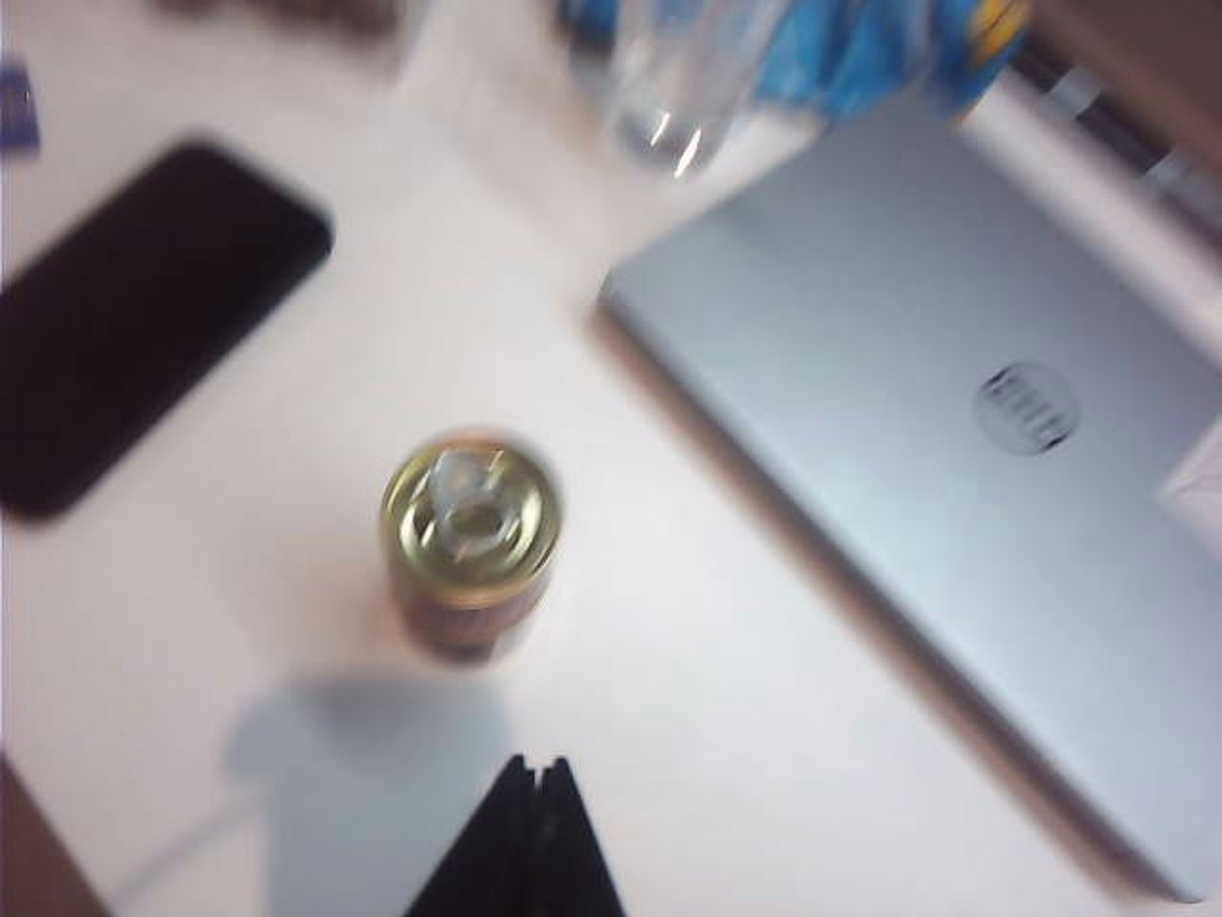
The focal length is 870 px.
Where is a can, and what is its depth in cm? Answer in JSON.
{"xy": [472, 501], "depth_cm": 26.1}
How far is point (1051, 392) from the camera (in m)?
0.384
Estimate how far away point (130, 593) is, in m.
0.300
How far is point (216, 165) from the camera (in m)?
0.369
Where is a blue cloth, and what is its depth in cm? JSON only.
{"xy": [842, 52], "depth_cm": 46.0}
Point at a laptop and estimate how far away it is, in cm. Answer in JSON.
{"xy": [961, 400], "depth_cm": 37.3}
